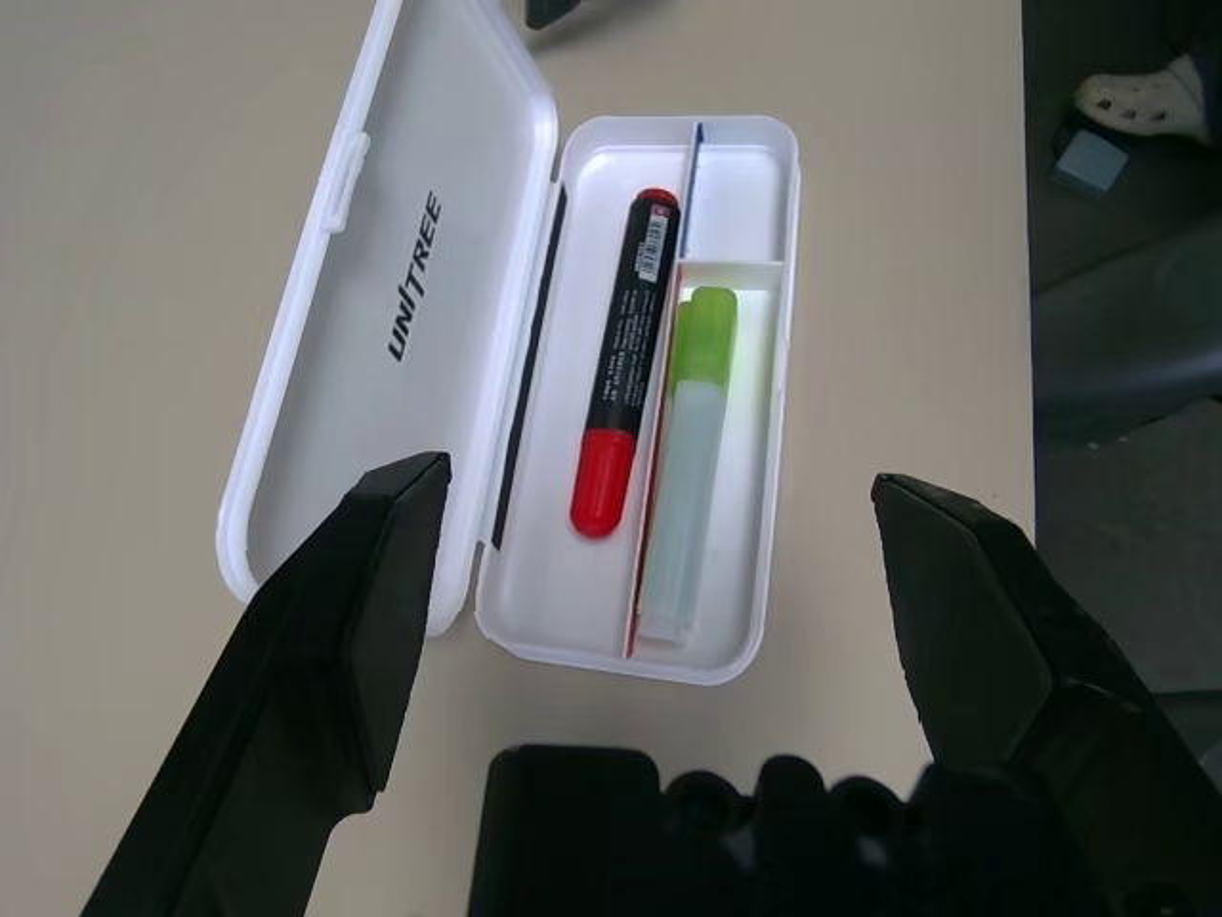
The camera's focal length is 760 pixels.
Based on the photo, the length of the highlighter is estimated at 112mm.
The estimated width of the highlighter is 18mm.
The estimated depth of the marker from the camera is 246mm.
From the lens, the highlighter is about 230mm away.
